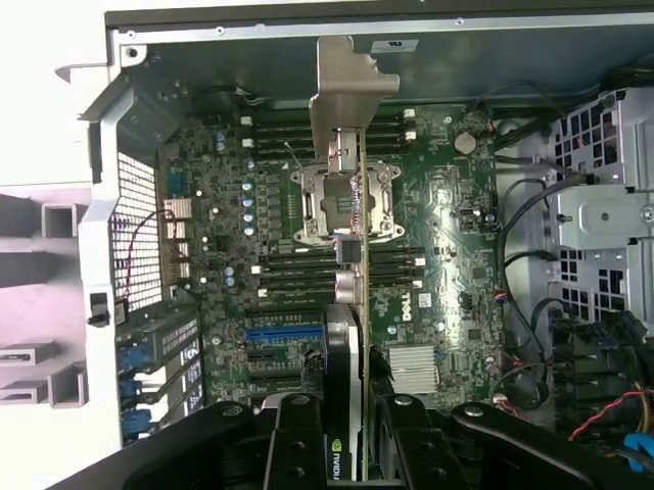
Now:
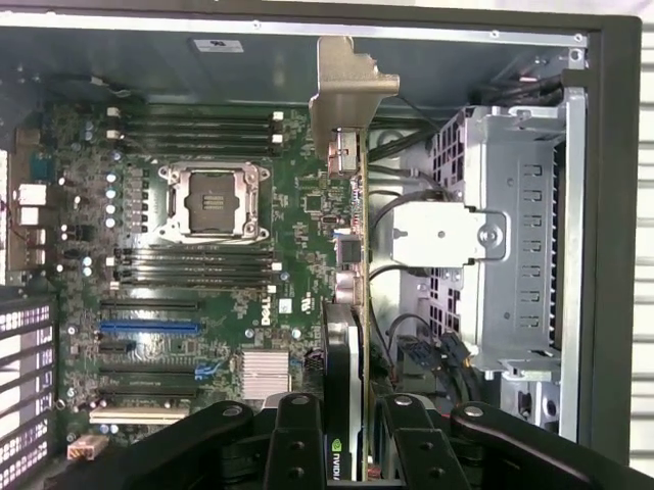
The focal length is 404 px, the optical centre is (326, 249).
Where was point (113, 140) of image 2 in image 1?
[249, 148]
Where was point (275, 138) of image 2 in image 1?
[409, 135]
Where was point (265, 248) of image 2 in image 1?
[401, 245]
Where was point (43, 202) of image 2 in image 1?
[189, 215]
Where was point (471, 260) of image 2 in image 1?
[633, 240]
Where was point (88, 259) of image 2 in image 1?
[230, 269]
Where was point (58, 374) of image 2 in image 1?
[205, 385]
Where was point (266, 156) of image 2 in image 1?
[395, 154]
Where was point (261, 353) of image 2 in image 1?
[405, 349]
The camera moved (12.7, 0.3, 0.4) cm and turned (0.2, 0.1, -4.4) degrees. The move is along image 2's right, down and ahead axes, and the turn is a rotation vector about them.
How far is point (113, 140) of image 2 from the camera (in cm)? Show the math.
Match in image 1: (249, 148)
Lens distortion: small
With the camera's turn undone = (249, 148) rotated by (-0.2, -0.1, 4.4) degrees = (256, 144)
Disparity in x = 256 − 113 = 143 px
Pixels from centre = 256 − 326 = -70 px
Depth = (focal length × move right − pixels from centre × move ahead) / disparity = (404 × 12.7 − (-70) × 0.4) / 143 = (5130.8 − (-28)) / 143 = 5158.8 / 143 = 36.1 cm
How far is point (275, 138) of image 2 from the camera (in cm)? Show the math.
Match in image 1: (409, 135)
Lens distortion: small
With the camera's turn undone = (409, 135) rotated by (-0.2, -0.1, 4.4) degrees = (417, 143)
Disparity in x = 417 − 275 = 142 px
Pixels from centre = 417 − 326 = 91 px
Depth = (focal length × move right − pixels from centre × move ahead) / disparity = (404 × 12.7 − 91 × 0.4) / 142 = (5130.8 − 36.4) / 142 = 5094.4 / 142 = 35.9 cm
